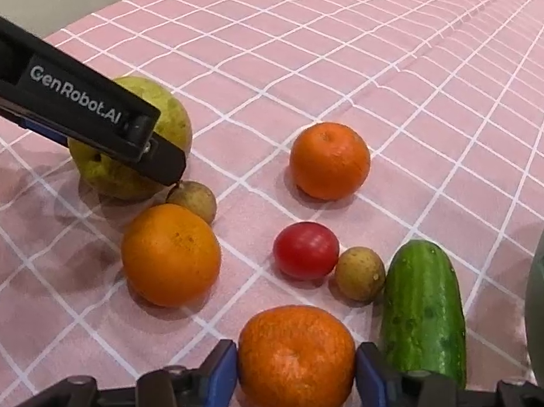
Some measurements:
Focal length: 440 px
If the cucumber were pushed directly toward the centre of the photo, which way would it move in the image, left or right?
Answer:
Left.
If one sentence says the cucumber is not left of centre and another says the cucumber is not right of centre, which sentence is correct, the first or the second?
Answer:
The first.
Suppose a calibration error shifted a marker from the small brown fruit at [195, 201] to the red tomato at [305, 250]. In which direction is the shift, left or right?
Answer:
Right.
